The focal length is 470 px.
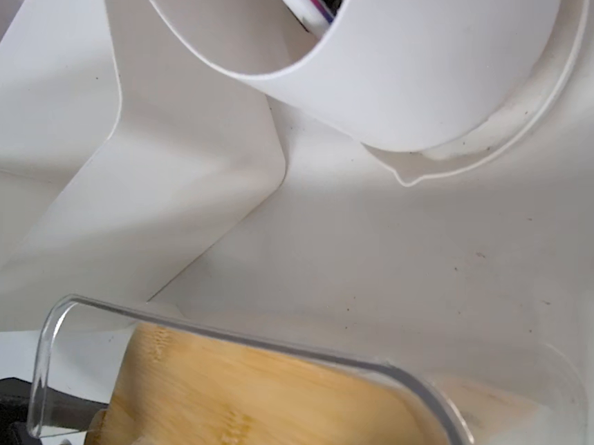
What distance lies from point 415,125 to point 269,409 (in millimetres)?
97

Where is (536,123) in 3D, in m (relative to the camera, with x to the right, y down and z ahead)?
(0.094, -0.037, 0.171)

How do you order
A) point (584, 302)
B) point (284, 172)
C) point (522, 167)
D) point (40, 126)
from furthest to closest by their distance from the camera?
point (40, 126) → point (284, 172) → point (522, 167) → point (584, 302)

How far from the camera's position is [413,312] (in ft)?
0.67

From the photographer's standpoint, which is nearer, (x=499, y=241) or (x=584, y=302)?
(x=584, y=302)

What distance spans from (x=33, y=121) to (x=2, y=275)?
124 mm

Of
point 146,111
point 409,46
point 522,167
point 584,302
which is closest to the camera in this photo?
point 409,46

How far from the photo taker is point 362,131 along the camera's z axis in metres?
0.17

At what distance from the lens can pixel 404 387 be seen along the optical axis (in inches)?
3.70

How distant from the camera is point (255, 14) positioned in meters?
0.18

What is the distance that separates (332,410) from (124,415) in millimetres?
110

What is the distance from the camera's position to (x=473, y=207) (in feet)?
0.63

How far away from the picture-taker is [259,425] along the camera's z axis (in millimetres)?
125

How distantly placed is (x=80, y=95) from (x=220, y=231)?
13.6 cm

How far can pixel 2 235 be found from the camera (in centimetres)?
36.8

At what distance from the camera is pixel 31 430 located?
0.22 m

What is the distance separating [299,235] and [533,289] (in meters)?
0.13

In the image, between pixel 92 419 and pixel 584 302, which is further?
pixel 92 419

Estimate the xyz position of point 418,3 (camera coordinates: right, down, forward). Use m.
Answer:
(0.030, -0.049, 0.113)

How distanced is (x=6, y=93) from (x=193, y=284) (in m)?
0.16

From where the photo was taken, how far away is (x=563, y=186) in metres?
0.17

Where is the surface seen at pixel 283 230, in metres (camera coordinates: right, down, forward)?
(-0.005, 0.005, 0.273)
